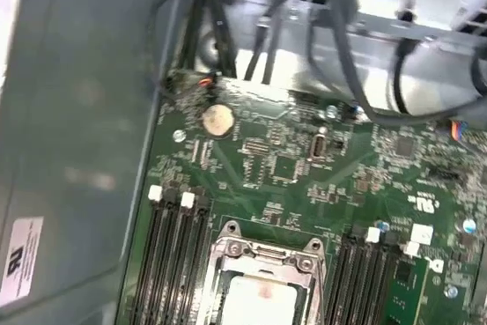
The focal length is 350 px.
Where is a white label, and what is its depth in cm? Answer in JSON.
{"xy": [26, 228], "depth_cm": 12.0}
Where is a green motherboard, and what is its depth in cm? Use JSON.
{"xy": [300, 169], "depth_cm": 22.8}
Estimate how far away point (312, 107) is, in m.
0.228
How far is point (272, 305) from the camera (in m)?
0.220
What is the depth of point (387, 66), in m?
0.239
